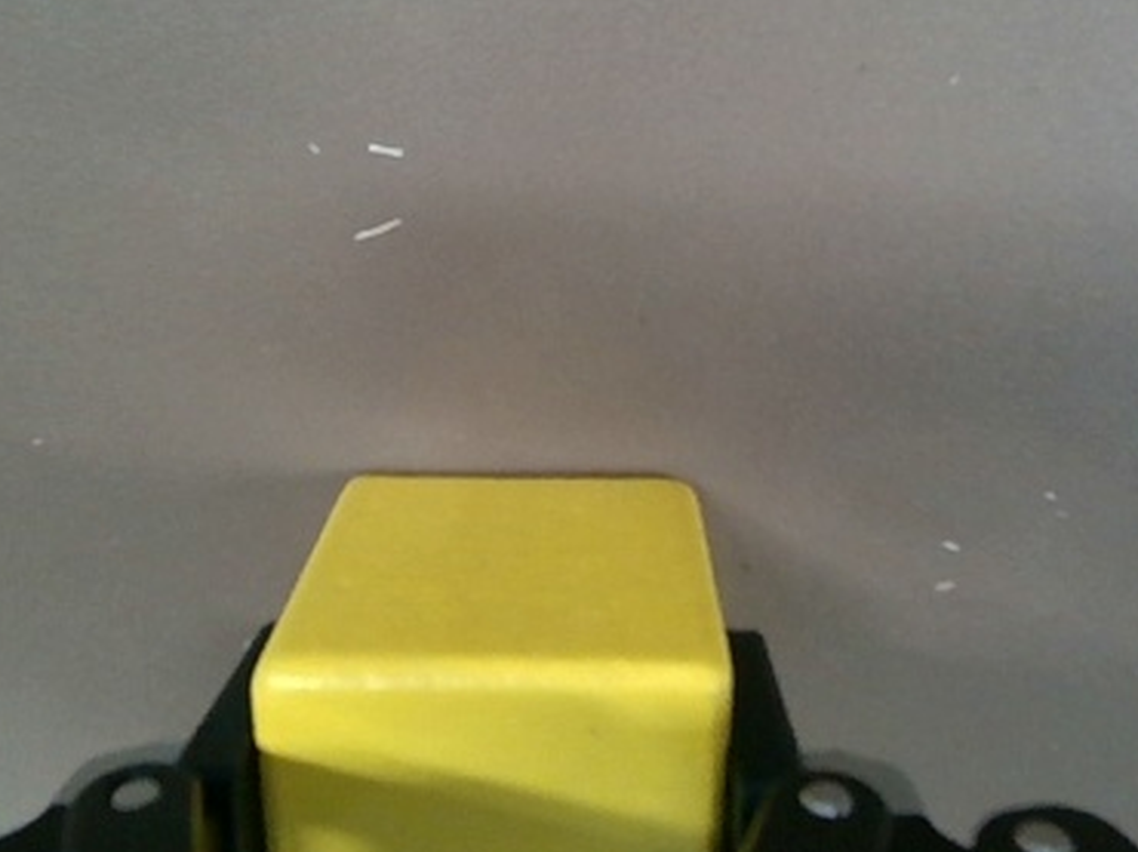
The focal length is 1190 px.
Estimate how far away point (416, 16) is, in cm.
15.5
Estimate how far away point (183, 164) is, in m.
0.159
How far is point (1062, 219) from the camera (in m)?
0.160
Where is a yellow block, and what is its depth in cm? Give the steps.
Position in the image: (499, 681)
Edge pixels: (259, 736), (724, 736)
Size in pixels = 724 - 259 = 465 px
Actual size: about 4.8 cm
Depth = focal length * actual size / size in pixels = 1190 * 4.8 / 465 = 12.3 cm
